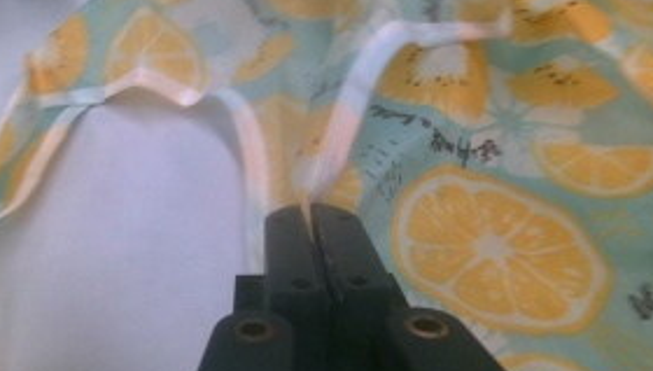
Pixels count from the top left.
Prompt: Distance between point column 288, row 110 and the fabric near column 493, row 253 please
Roughly is fine. Tell me briefly.
Response: Looks like 8 centimetres.

Prompt: Which object has the greater depth, point column 38, row 19 or the fabric near column 493, row 253? Answer in a sentence.
Response: Point column 38, row 19 is the farther one.

Prompt: Which is at a greater distance from the camera, point column 185, row 54 or point column 418, row 145? Answer in a sentence.
Response: Point column 185, row 54 is the more distant one.

Prompt: Which has the lower depth value, point column 542, row 327 or point column 38, row 180? Answer in a sentence.
Response: I'd say point column 542, row 327.

Prompt: Now determine: point column 288, row 110 or point column 511, row 327, which is farther from the camera? Answer in a sentence.
Response: Point column 288, row 110 lies farther out.

